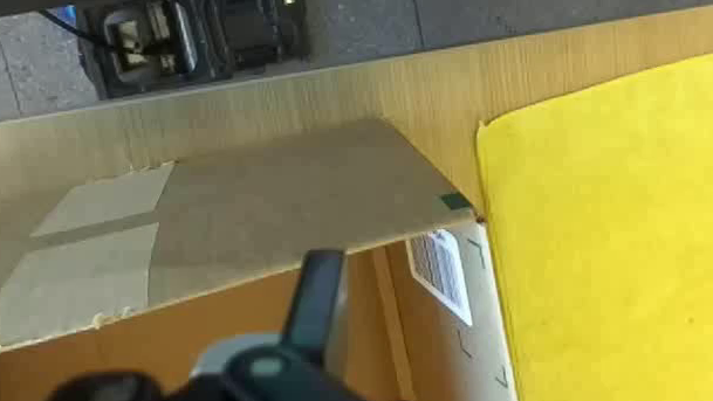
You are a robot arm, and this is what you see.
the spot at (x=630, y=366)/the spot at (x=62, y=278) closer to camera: the spot at (x=62, y=278)
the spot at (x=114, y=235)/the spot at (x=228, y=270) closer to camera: the spot at (x=228, y=270)
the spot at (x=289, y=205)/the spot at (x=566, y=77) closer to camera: the spot at (x=289, y=205)
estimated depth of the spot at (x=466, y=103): 64.2 cm
